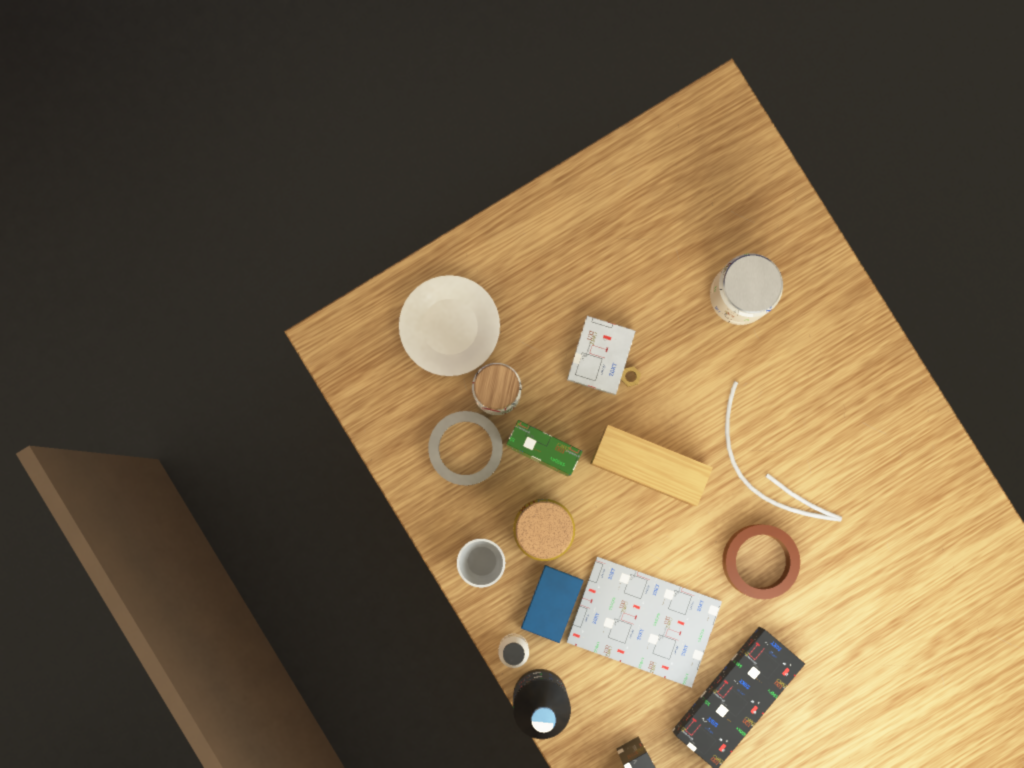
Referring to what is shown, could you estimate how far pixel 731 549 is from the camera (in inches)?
107.31

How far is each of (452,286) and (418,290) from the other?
0.049m

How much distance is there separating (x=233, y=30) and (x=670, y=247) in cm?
108.6

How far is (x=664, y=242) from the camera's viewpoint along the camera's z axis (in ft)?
9.181

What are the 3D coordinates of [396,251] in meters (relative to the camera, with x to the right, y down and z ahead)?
(-0.204, -0.234, 3.462)

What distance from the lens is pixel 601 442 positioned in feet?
8.863

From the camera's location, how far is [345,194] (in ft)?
11.378

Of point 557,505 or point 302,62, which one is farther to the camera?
point 302,62

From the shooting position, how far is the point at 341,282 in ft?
11.349

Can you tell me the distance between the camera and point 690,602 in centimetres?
275.9

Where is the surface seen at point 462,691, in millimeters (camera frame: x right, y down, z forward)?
(-86, 536, 3418)

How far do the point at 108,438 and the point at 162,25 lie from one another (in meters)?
0.740

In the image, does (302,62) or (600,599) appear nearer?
(600,599)

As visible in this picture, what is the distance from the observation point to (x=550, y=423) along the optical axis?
2.783 metres

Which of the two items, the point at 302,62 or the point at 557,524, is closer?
the point at 557,524

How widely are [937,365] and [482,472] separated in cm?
106.6

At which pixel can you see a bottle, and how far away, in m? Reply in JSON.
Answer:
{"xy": [513, 650], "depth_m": 2.663}

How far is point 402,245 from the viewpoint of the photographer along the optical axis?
136.34 inches
